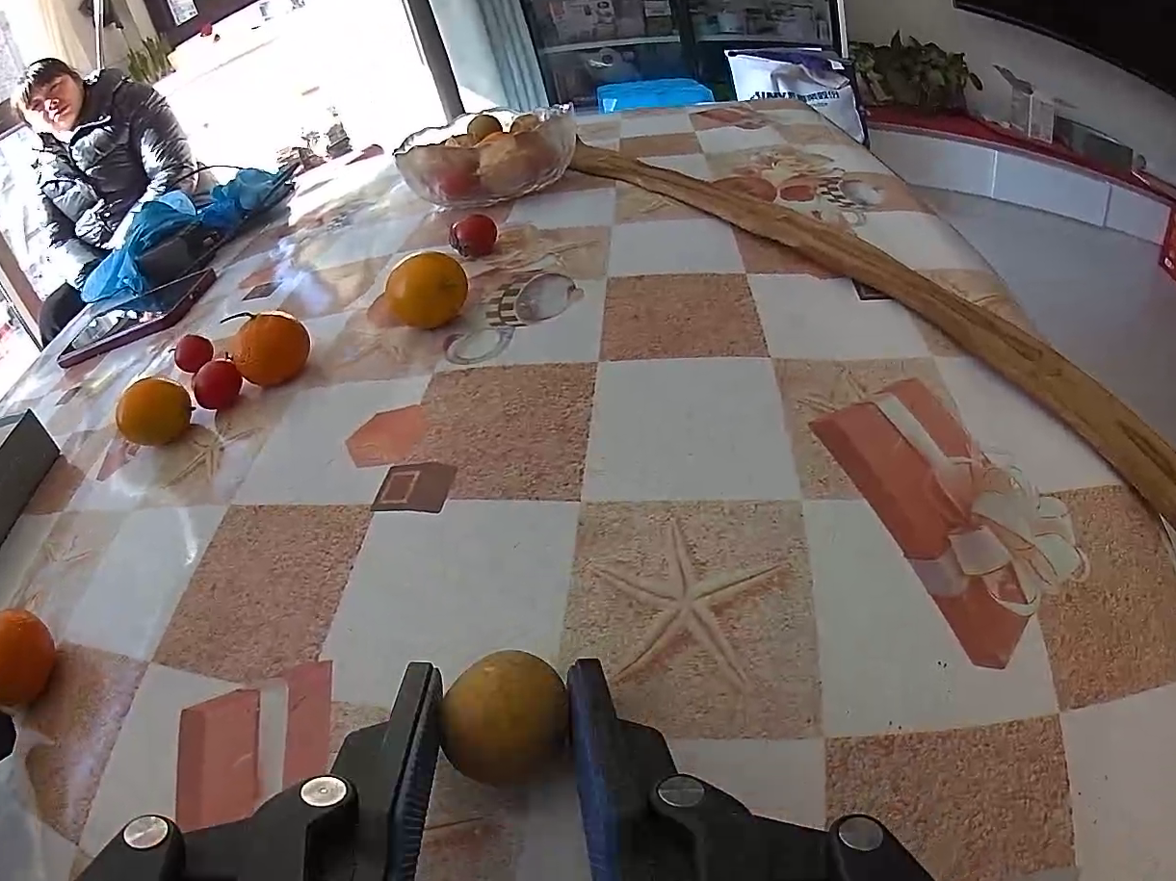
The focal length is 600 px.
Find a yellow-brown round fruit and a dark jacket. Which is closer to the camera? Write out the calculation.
Yellow-brown round fruit: pixel (506, 709), depth ≈ 10.4 cm
Dark jacket: pixel (125, 152), depth ≈ 99.5 cm
Depths: 10.4 < 99.5
Closer to the camera: yellow-brown round fruit
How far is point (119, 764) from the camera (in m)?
0.14
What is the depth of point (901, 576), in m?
0.12
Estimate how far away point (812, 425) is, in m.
0.16
